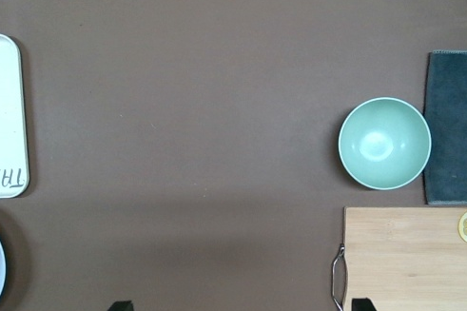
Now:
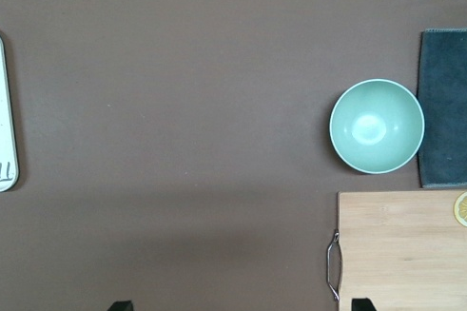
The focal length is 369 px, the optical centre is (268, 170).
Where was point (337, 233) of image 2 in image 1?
[342, 247]
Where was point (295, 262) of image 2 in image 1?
[300, 275]
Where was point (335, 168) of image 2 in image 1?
[342, 183]
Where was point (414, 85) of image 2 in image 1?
[421, 103]
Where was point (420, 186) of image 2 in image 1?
[426, 203]
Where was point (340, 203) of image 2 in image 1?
[346, 217]
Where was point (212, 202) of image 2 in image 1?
[220, 213]
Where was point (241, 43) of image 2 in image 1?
[253, 58]
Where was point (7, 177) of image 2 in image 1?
[17, 183]
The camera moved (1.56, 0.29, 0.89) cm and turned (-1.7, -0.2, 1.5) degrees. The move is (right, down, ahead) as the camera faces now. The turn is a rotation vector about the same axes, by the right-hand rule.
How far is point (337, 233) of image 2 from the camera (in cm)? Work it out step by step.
Match in image 1: (342, 247)
Lens distortion: small
With the camera's turn undone = (342, 247) rotated by (1.7, 0.2, -1.5) degrees = (345, 234)
Disparity in x = 345 - 337 = 8 px, too small to triangulate
Depth by eye ≈ 57.7 cm
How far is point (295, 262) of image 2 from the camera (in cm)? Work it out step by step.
Match in image 1: (300, 275)
Lens distortion: small
With the camera's turn undone = (300, 275) rotated by (1.7, 0.2, -1.5) degrees = (304, 262)
Disparity in x = 304 - 295 = 9 px, too small to triangulate
Depth by eye ≈ 58.9 cm
